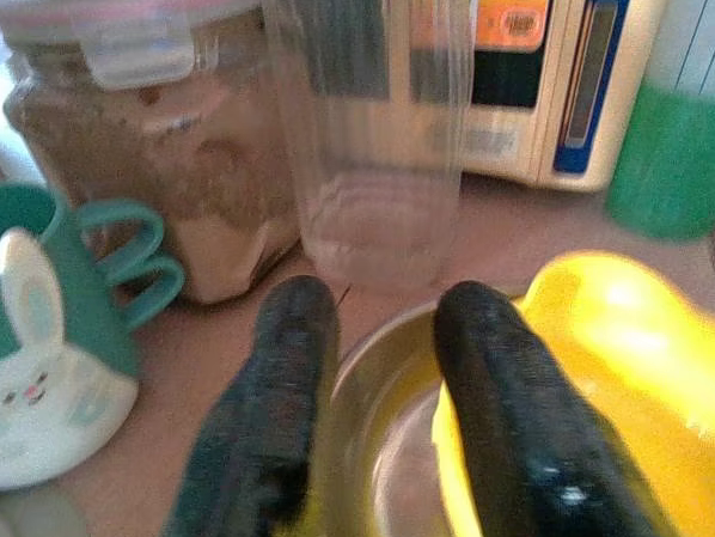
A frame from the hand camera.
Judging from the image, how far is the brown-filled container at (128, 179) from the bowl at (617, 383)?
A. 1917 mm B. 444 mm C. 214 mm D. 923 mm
C. 214 mm
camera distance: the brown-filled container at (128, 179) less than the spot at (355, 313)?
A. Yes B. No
A. Yes
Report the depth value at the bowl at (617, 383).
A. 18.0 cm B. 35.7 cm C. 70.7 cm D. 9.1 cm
A. 18.0 cm
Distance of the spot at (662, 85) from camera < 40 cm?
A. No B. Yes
B. Yes
